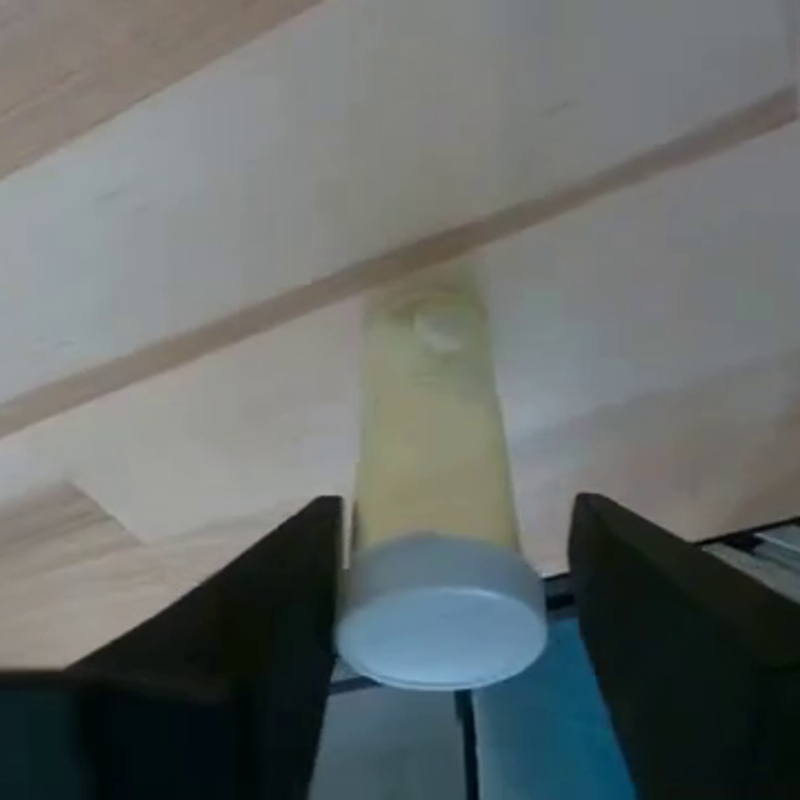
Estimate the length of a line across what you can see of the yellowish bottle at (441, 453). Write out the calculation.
Real size: about 6.6 cm
Edge pixels: (441, 274), (441, 690)
Size in pixels = 690 - 274 = 416 px
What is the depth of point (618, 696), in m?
0.087
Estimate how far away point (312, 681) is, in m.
0.084
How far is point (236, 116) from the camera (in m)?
0.103
